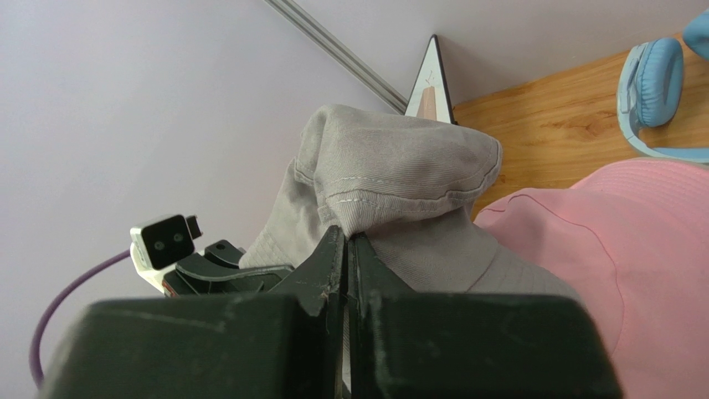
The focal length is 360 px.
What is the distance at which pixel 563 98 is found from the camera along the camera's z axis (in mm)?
654

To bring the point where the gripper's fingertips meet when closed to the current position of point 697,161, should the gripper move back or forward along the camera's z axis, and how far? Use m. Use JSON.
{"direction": "forward", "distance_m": 0.249}

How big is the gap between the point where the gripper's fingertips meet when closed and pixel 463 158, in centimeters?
6.5

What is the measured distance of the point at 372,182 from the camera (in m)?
0.143

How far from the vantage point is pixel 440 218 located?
17.1cm

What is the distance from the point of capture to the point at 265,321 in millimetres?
33

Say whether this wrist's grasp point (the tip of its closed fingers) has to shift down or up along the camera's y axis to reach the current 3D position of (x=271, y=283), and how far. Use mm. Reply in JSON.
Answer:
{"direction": "down", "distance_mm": 43}

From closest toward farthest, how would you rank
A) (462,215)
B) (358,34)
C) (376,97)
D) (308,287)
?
(308,287) < (462,215) < (358,34) < (376,97)

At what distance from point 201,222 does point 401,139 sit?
2.213ft

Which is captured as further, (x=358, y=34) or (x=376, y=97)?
(x=376, y=97)

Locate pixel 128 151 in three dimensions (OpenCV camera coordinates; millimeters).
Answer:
(-422, -89, 676)

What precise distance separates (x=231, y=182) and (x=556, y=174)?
630mm

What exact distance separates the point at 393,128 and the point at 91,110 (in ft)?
2.300

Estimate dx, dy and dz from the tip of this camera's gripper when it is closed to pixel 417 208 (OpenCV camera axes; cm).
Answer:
(2.9, -1.3, 0.2)

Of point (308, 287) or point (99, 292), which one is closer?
point (308, 287)

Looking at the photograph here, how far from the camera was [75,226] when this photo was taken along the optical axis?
24.80 inches

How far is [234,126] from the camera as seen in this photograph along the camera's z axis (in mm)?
783

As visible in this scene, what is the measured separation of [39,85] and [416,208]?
2.474ft

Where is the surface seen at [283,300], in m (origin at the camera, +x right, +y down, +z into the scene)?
(-0.007, 0.011, 0.037)

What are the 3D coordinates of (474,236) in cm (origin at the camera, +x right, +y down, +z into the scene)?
(6.3, 1.9, 17.8)

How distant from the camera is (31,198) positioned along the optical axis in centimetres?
59.9

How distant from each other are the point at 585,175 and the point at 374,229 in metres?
0.529

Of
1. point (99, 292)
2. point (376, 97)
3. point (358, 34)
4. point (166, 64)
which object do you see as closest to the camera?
point (99, 292)

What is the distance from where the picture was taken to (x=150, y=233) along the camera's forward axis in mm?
310

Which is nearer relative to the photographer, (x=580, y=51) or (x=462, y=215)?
(x=462, y=215)

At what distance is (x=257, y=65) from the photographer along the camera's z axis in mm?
814

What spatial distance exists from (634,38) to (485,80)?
0.274 meters
